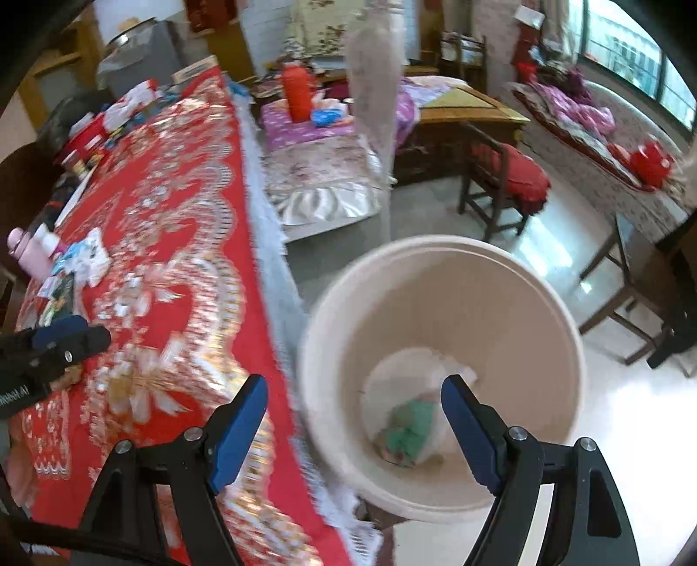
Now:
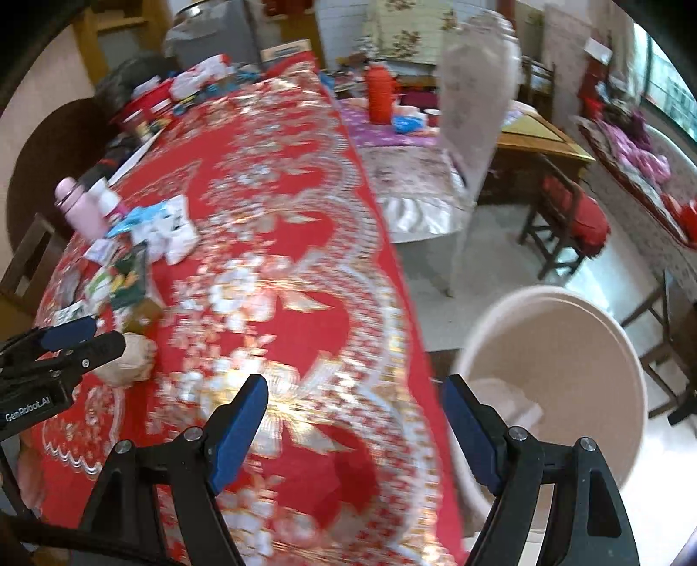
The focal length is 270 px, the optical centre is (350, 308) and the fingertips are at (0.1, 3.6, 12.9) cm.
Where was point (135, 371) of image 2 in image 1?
[68, 373]
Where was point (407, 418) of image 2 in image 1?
[229, 378]
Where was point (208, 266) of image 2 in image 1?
[115, 282]
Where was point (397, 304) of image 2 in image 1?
[234, 282]
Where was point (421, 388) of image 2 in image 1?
[246, 350]
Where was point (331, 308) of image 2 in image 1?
[183, 295]
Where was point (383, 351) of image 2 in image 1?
[214, 323]
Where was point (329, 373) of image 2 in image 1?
[177, 348]
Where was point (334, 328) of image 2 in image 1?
[183, 311]
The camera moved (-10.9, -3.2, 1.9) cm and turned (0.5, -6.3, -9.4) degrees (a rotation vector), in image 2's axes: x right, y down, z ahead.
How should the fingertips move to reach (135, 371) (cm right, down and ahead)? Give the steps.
Match in image 1: (68, 373)
Lens distortion: too large to triangulate
Estimated depth ≈ 17.4 cm
Right of the camera ≈ -18.6 cm
Down from the camera ≈ 5.4 cm
From the fingertips = (right, down, depth) − fingertips = (-18.6, 5.4, 17.4) − (0.1, 3.6, 12.9) = (-18.7, 1.8, 4.5) cm
Between the fingers? no
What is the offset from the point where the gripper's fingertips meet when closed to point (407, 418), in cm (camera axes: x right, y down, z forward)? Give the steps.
Match in image 1: (229, 378)
Lens distortion: too large to triangulate
Estimated depth ≈ 16.1 cm
Right of the camera ≈ 3.7 cm
Down from the camera ≈ 7.1 cm
From the fingertips = (right, down, depth) − fingertips = (3.7, 7.1, 16.1) − (0.1, 3.6, 12.9) = (3.6, 3.5, 3.2) cm
Between the fingers? no
